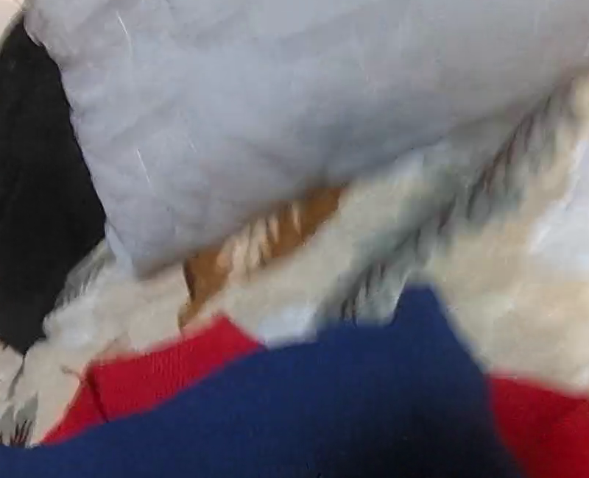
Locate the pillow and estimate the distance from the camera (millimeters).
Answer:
[364, 31], 223 millimeters

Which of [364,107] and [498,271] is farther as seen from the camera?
[364,107]

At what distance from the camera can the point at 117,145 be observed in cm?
27.3

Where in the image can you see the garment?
(217, 435)

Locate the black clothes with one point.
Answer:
(26, 200)

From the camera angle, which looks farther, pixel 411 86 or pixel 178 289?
pixel 178 289

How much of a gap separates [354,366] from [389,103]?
146 millimetres

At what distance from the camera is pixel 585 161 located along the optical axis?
0.184 m

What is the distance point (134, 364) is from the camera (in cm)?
25.5

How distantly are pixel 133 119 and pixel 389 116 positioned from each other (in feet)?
0.505

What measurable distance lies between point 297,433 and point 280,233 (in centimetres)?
14.8

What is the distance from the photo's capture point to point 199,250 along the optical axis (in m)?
0.290

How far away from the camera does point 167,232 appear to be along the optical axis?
278 millimetres

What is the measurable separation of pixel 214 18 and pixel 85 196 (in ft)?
0.893

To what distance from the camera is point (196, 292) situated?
0.282 meters

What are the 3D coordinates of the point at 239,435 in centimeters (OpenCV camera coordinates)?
(-2.2, 7.0, 15.3)

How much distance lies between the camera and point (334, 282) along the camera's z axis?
0.219 m

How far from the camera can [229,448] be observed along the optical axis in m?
0.151

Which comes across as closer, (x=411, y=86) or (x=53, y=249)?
(x=411, y=86)

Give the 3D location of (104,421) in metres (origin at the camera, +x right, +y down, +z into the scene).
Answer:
(-0.114, 0.097, 0.233)
